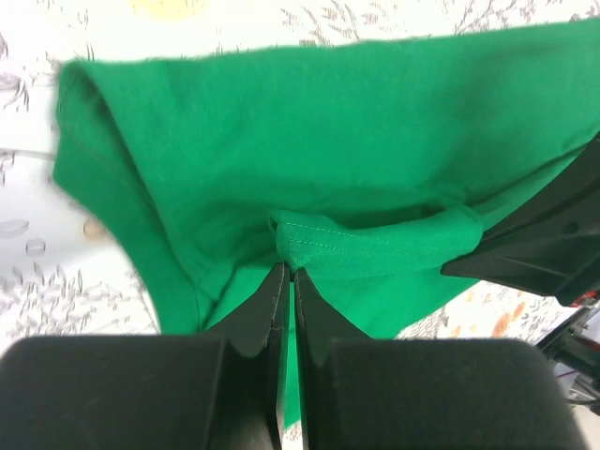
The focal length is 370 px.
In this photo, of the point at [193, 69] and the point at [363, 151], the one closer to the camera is the point at [193, 69].
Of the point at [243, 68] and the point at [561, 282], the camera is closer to the point at [243, 68].
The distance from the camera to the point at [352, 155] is twenty-two centimetres.
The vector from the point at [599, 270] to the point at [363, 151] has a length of seventeen centimetres.
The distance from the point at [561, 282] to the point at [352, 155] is seventeen centimetres.
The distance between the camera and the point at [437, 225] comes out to twenty-two centimetres.
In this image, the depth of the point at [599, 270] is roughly twenty-three centimetres.
